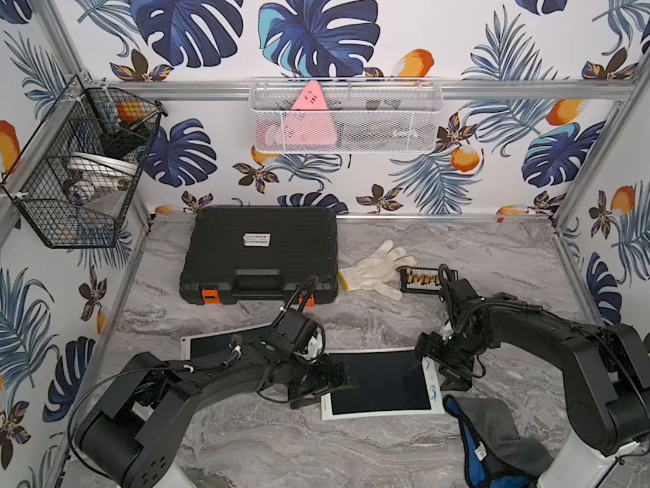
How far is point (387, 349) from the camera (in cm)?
98.9
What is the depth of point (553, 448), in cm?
85.1
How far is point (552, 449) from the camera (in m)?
0.85
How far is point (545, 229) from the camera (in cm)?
123.1
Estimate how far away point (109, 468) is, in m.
0.46
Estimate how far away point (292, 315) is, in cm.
76.0
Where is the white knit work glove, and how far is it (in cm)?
(379, 271), 112.1 cm
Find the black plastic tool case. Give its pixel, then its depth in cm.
(263, 254), 107.2 cm
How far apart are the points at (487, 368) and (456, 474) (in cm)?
24.2
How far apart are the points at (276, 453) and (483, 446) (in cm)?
39.6
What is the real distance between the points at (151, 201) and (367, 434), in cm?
87.1
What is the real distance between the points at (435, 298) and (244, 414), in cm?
52.1
